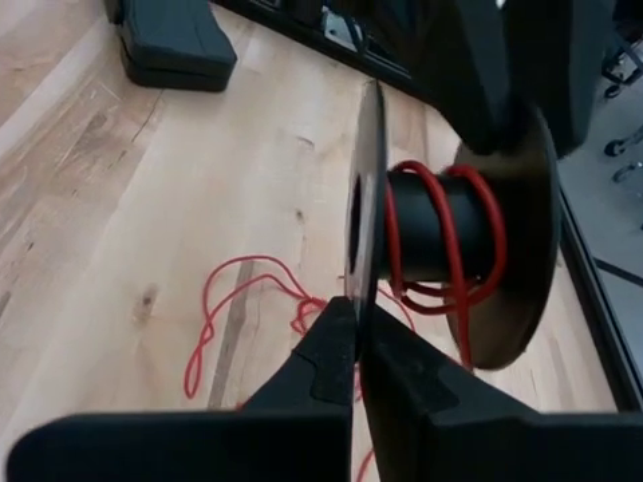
Of the small black spool seen at column 417, row 228 and the point at column 635, row 189, the lower depth value goes to the small black spool seen at column 417, row 228.
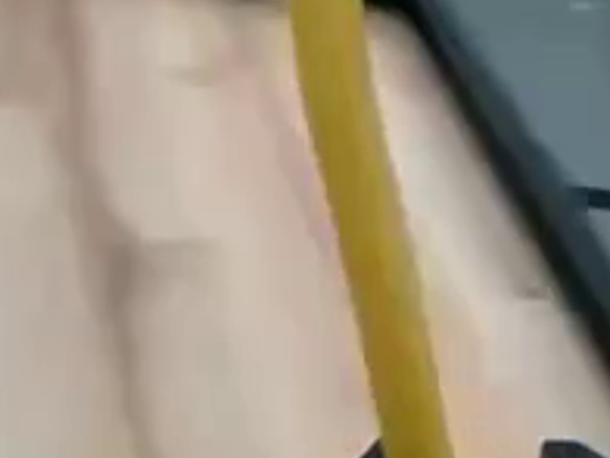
Of the point at column 172, row 450 and the point at column 586, row 269, the lower depth value goes to the point at column 172, row 450.
